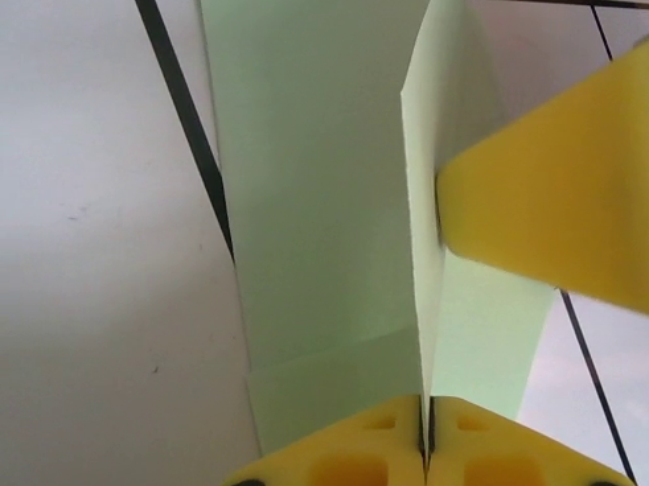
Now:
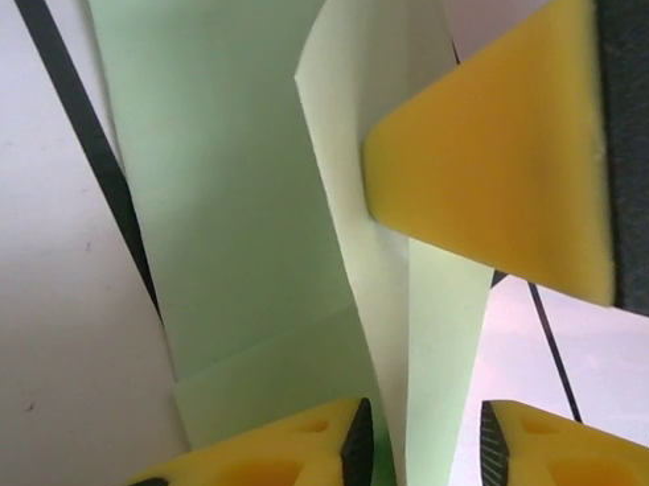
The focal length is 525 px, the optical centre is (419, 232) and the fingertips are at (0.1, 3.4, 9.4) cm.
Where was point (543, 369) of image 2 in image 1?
[591, 413]
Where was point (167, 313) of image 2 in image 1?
[246, 301]
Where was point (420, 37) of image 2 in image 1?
[464, 83]
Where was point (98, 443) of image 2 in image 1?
[196, 408]
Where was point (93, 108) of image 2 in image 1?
[196, 110]
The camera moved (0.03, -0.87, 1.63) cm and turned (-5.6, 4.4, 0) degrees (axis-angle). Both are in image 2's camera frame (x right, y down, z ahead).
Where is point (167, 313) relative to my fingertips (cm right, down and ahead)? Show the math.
In image 1: (246, 301)
Lens distortion: small
Corrected for the turn = (246, 301) rotated by (5.6, -4.4, 0) degrees = (202, 251)
Parallax in y = 251 - 313 = -62 px
Pixels from centre = 251 - 232 = 19 px
Depth = (focal length * move down - pixels from centre * move ahead) / parallax = (525 * (-0.87) - 19 * 1.63) / (-62) = (-456.75 - 30.97) / (-62) = -487.72 / (-62) = 7.9 cm
Right of the camera = (x - centre x) * depth / focal length = (167 - 419) * 7.9 / 525 = -3.8 cm
Down from the camera = (y - centre y) * depth / focal length = (313 - 232) * 7.9 / 525 = 1.2 cm
Offset = (right, down, depth) - fingertips = (-3.8, 1.2, 7.9) - (0.1, 3.4, 9.4) = (-3.9, -2.2, -1.5) cm
Is that point where the fingertips would close? no
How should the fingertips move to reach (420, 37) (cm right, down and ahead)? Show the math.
In image 1: (464, 83)
Lens distortion: small, but the parallax is too slight for a reliable depth
Depth by eye ~ 14.2 cm
Right of the camera = (x - centre x) * depth / focal length = (420 - 419) * 14.2 / 525 = 0.0 cm
Down from the camera = (y - centre y) * depth / focal length = (37 - 232) * 14.2 / 525 = -5.3 cm
Offset = (right, down, depth) - fingertips = (0.0, -5.3, 14.2) - (0.1, 3.4, 9.4) = (-0.1, -8.7, 4.8) cm
Is that point where the fingertips would close? no
